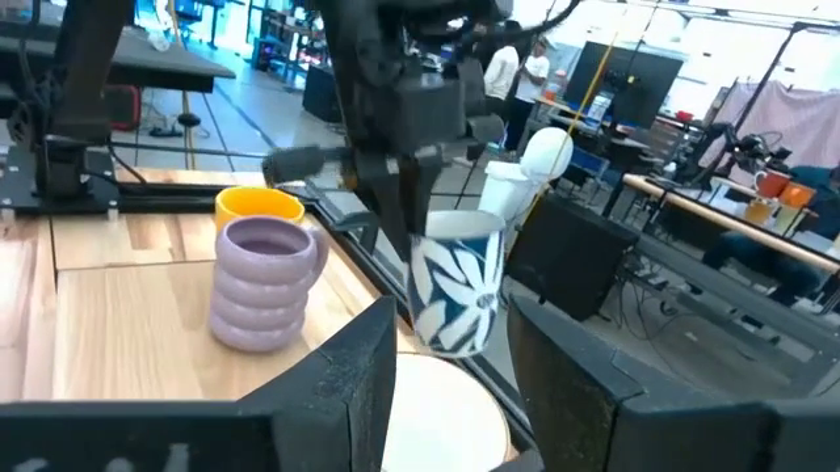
- Held up as a printed transparency and seen from its printed side, which side of the orange mug located at (797, 194) would the lavender mug located at (267, 308) be on, right or left? Answer in JSON.
- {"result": "left"}
- Pushing the lavender mug located at (267, 308) from its left side in the image, would it travel toward the edge or the middle of the photo? Answer in JSON.
- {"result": "the middle"}
